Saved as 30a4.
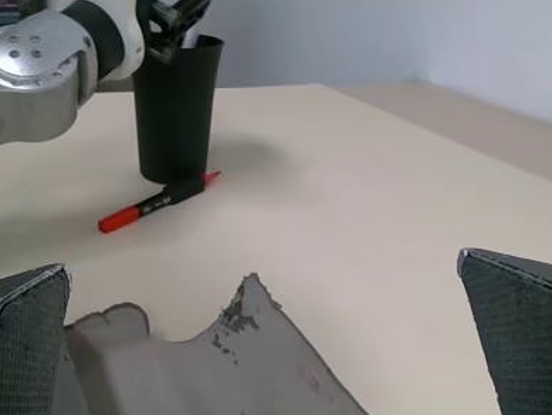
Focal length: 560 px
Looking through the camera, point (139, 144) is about 18.9 inches away.
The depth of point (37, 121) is 12.3 inches.
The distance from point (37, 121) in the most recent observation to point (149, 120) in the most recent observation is 5.9 inches.
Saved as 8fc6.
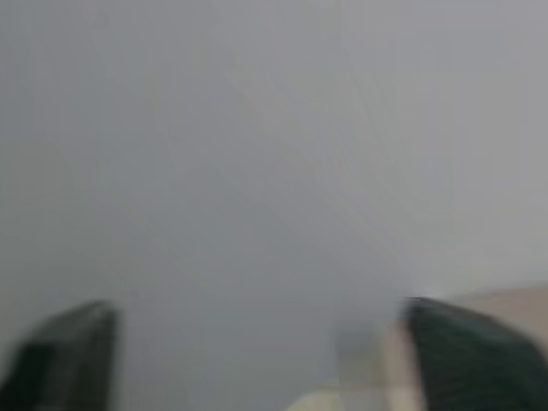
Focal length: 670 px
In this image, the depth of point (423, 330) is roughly 4.1 inches.
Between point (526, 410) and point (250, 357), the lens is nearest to point (526, 410).
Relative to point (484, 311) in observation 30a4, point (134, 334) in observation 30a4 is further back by 7.0 inches.
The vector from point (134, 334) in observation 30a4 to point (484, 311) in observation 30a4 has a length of 8.3 inches.
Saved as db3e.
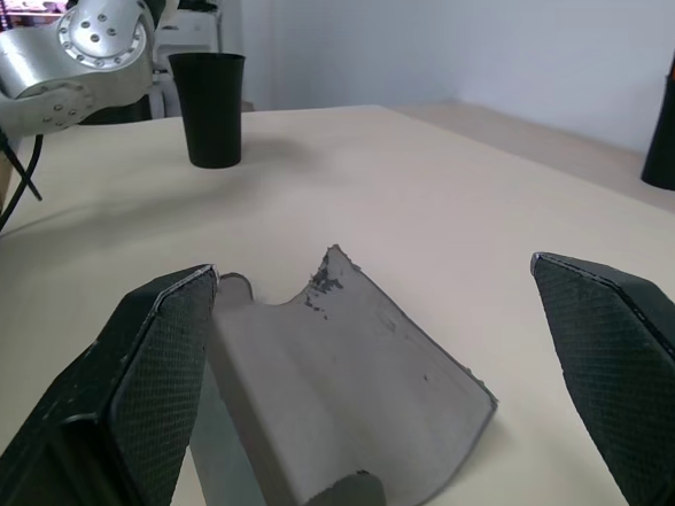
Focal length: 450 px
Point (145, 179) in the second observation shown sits 33.3 inches from the camera.
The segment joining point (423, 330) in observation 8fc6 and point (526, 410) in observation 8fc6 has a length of 1.3 inches.
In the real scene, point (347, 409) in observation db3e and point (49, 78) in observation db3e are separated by 11.1 inches, point to point.
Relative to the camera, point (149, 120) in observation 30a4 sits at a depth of 18.0 inches.
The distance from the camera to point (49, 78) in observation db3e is 11.4 inches.
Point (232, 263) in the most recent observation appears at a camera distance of 13.0 inches.
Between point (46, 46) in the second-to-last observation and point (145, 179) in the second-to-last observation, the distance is 8.7 inches.
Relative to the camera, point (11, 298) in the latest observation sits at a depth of 11.2 inches.
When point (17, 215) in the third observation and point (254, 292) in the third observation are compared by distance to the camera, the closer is point (254, 292) in the third observation.
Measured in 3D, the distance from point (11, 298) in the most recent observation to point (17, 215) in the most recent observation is 5.5 inches.
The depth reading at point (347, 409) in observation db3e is 8.3 inches.
